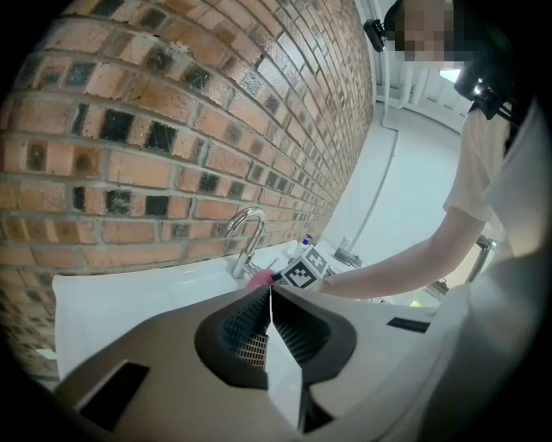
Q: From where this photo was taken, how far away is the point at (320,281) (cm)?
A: 28.0
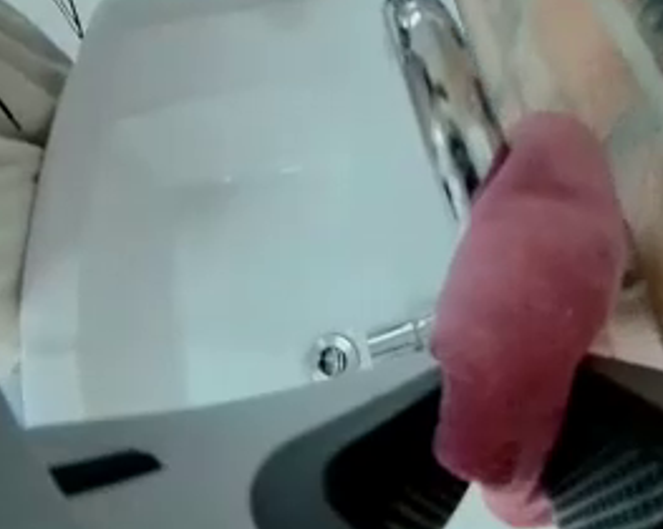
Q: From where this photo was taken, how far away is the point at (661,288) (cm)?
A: 12.0
